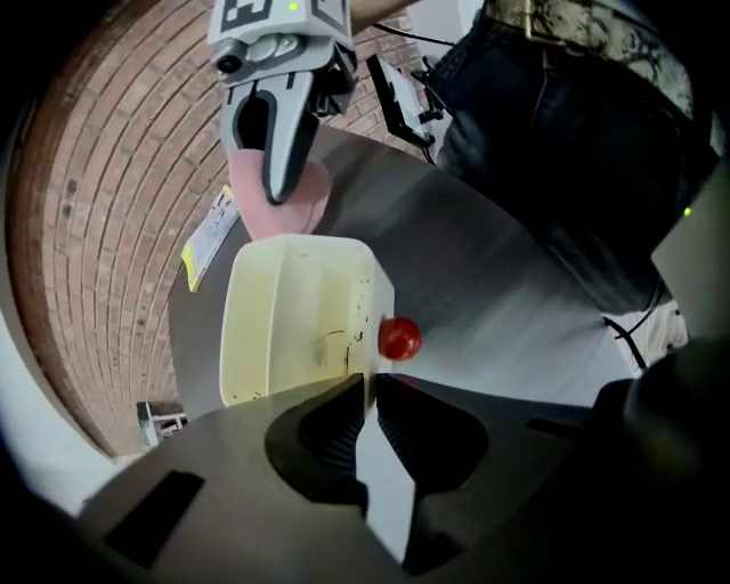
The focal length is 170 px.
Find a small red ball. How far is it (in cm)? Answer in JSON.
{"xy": [397, 339], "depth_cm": 11.9}
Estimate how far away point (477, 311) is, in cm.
14.6
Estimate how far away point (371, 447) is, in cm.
15.2
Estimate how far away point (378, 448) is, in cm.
15.0
